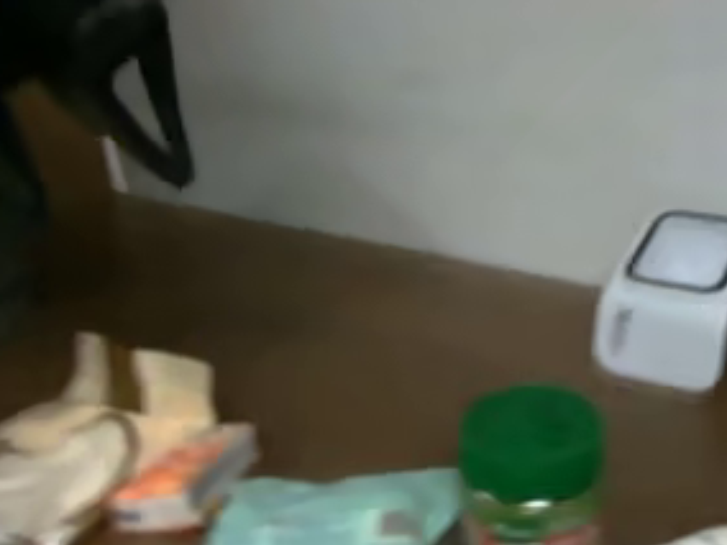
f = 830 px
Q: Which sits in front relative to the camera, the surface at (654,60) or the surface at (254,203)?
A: the surface at (654,60)
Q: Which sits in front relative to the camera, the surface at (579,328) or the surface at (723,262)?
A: the surface at (723,262)
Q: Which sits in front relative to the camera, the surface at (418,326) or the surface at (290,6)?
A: the surface at (418,326)
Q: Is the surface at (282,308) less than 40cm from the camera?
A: no
